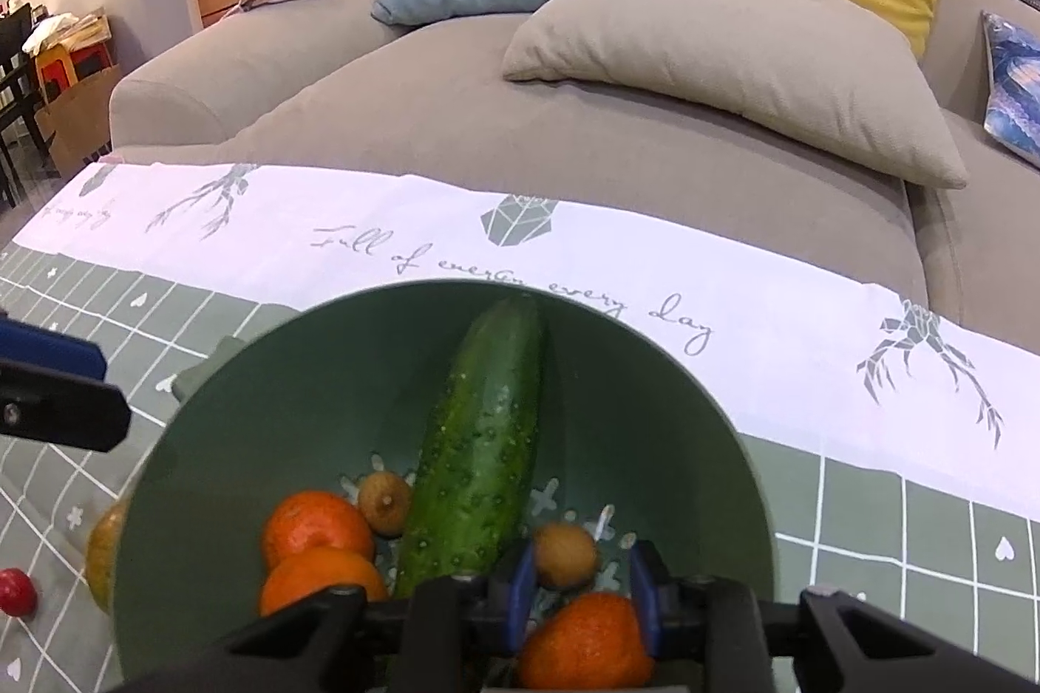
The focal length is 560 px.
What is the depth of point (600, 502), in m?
0.224
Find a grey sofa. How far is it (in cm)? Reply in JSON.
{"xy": [591, 117], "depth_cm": 44.1}
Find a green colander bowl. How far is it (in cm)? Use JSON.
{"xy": [665, 397], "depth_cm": 18.3}
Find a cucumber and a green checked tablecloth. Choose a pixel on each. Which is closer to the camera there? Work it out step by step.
Cucumber: pixel (481, 441), depth ≈ 16.7 cm
Green checked tablecloth: pixel (961, 537), depth ≈ 23.3 cm
Compare the depths: 16.7 < 23.3
Answer: cucumber
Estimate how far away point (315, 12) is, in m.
0.602
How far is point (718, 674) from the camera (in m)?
0.067
